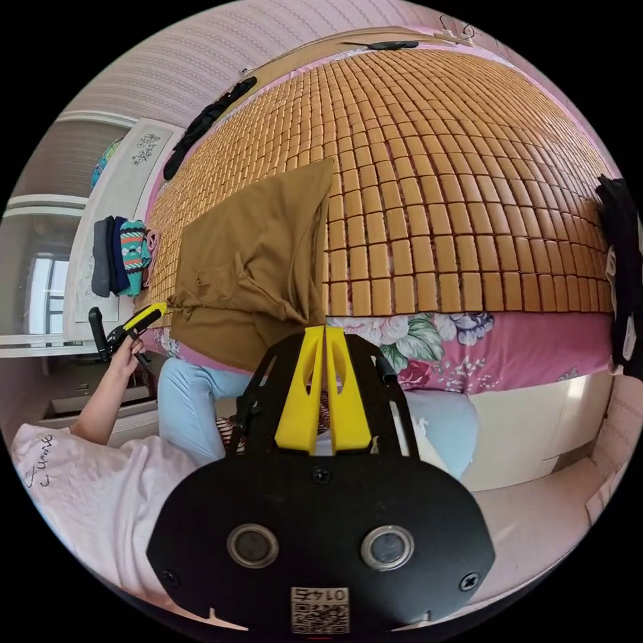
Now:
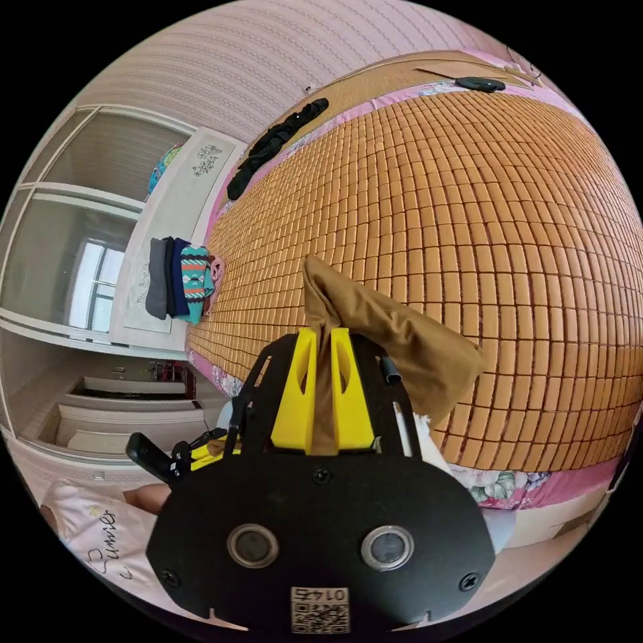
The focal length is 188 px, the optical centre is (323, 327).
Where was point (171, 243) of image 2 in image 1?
[112, 222]
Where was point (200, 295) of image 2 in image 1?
[138, 265]
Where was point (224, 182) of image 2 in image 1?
[161, 166]
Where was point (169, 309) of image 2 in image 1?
[112, 286]
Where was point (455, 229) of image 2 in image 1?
[323, 139]
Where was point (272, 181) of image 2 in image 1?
[203, 154]
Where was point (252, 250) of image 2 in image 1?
[180, 211]
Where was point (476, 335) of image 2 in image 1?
[339, 197]
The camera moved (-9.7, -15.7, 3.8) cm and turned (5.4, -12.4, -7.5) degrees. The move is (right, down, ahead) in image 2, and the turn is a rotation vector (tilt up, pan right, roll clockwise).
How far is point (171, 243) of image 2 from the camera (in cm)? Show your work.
Same point in image 1: (112, 222)
Lens distortion: too large to triangulate
Estimated depth: about 55.7 cm
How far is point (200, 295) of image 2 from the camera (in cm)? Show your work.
Same point in image 1: (138, 265)
Lens distortion: too large to triangulate
Estimated depth: about 66.8 cm
